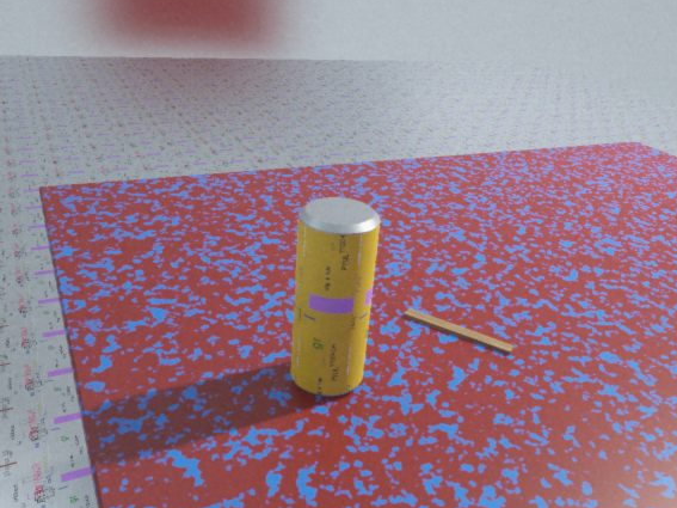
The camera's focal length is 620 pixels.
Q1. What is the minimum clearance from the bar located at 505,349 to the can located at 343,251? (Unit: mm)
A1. 84

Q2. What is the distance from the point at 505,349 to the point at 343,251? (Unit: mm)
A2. 195

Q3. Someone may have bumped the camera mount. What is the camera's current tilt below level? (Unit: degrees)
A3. 27

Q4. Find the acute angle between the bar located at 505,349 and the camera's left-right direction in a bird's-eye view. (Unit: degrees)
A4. 31

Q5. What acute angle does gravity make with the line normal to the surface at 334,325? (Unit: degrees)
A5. 90

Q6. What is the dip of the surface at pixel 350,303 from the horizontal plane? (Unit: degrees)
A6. 90

